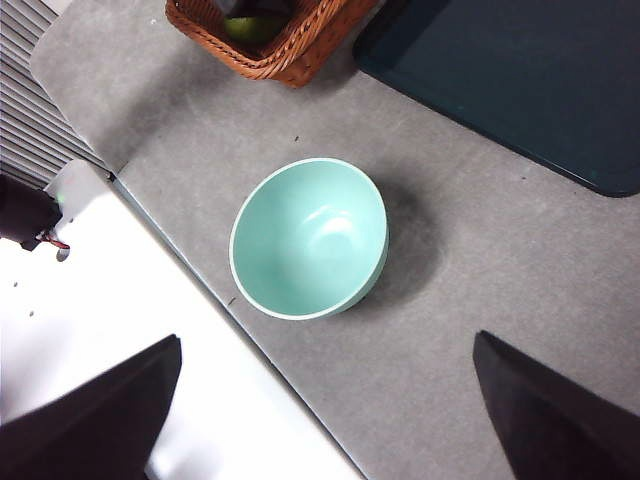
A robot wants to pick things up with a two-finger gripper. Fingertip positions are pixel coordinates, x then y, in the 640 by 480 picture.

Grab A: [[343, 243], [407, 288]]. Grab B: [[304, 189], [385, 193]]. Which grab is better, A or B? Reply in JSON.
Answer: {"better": "A", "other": "too_narrow"}

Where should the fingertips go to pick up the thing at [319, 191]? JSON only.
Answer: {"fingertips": [[261, 320], [311, 253]]}

